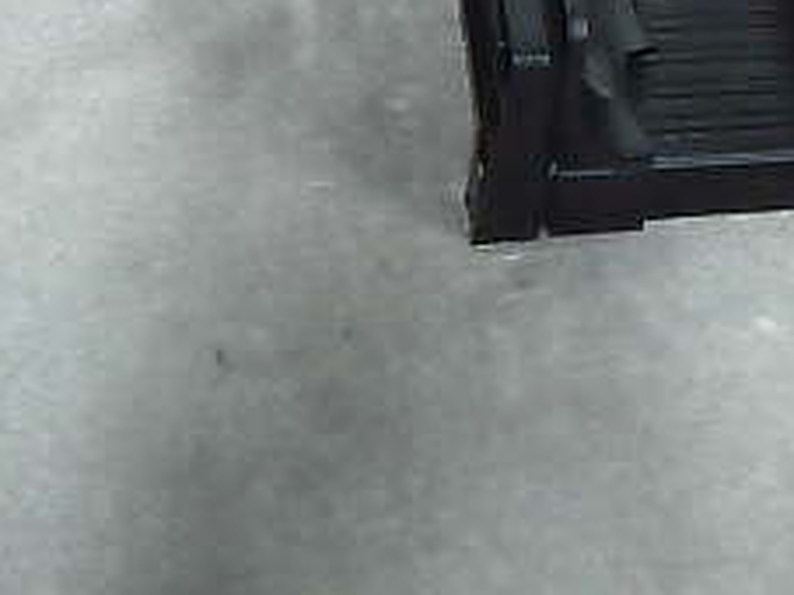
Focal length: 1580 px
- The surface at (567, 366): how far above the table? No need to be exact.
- 0 inches
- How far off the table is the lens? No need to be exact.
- 13 inches
